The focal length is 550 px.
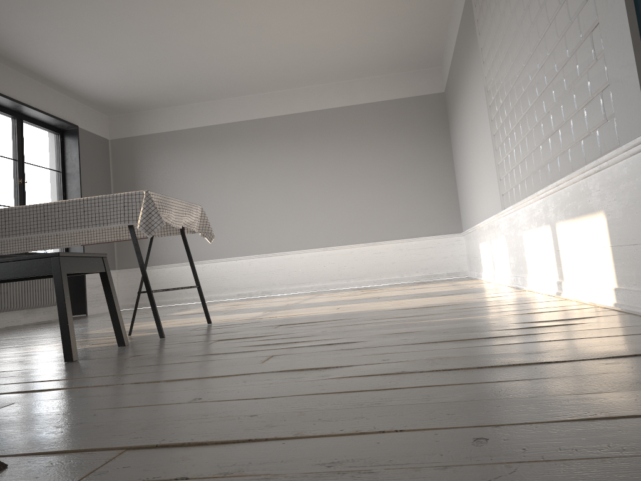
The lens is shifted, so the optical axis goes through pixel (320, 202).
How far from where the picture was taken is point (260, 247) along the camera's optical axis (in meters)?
8.08

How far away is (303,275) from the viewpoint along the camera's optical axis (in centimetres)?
794

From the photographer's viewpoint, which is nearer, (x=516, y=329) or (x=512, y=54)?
(x=516, y=329)

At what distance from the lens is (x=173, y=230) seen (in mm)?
3749

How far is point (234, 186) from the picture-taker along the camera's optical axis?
27.0 ft

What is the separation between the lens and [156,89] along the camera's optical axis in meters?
7.73

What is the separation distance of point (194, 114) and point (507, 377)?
782 centimetres

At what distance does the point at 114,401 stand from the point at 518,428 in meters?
0.97

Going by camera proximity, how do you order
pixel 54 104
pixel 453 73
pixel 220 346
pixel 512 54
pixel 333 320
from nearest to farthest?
pixel 220 346 < pixel 333 320 < pixel 512 54 < pixel 453 73 < pixel 54 104

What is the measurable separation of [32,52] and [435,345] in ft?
19.9

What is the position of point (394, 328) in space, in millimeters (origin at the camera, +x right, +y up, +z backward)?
(307, -520, -2289)

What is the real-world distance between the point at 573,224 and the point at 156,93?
6.49 metres

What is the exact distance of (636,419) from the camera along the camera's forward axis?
2.67 feet

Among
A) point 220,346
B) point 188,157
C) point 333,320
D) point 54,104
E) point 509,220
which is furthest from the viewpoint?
point 188,157

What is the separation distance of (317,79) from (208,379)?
268 inches

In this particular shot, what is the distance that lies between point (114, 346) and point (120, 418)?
1.70 m

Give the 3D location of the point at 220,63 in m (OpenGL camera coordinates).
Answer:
(-1.27, 1.76, -7.03)

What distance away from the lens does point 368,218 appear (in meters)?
7.89

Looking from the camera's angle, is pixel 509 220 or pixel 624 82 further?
pixel 509 220

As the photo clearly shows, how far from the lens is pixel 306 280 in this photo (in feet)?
26.0

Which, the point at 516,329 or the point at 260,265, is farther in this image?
the point at 260,265

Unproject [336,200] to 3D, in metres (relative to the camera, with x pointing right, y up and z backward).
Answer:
(0.23, 0.04, -7.98)

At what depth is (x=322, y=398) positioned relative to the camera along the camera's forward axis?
1.16 m
